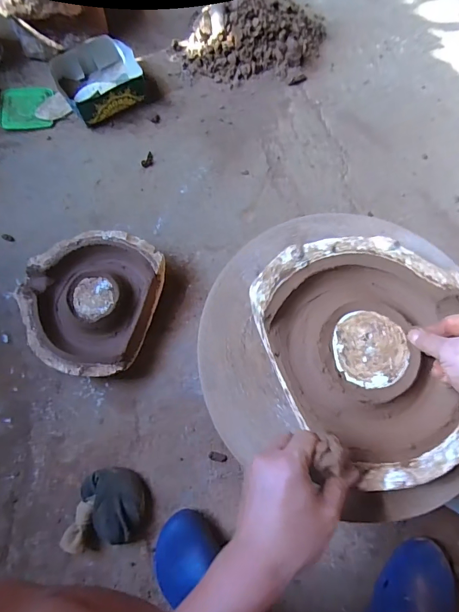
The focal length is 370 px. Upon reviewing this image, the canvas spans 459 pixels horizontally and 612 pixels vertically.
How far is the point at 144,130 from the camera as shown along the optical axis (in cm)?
94.7

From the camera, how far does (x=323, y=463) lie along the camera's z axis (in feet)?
1.127

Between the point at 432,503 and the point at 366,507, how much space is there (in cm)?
8.1

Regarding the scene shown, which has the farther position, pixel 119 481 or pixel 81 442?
pixel 81 442

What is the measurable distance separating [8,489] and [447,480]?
28.53 inches

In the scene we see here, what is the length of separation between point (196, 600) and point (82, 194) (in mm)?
852

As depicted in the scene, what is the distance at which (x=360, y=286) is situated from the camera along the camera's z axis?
0.486 metres

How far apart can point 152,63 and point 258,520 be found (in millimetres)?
1109

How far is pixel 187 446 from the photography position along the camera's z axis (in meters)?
0.724

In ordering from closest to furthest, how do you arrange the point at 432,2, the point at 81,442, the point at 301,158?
the point at 81,442, the point at 301,158, the point at 432,2

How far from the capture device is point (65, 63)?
95.7cm

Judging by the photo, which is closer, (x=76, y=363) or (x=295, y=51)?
(x=76, y=363)

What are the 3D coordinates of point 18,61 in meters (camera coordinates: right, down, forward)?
(-0.577, -0.668, 1.021)

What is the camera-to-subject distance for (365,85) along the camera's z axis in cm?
100.9

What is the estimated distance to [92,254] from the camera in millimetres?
776

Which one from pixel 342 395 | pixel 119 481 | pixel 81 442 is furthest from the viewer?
pixel 81 442

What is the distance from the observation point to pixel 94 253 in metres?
0.777

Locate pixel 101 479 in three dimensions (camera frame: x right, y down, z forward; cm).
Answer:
(-22.5, 30.6, 65.9)

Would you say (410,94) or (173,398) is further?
(410,94)

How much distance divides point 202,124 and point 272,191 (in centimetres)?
26.4

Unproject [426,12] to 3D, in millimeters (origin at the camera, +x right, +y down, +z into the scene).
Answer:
(575, -856, 1090)

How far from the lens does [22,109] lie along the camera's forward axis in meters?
0.955

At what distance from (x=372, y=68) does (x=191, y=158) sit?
574 millimetres
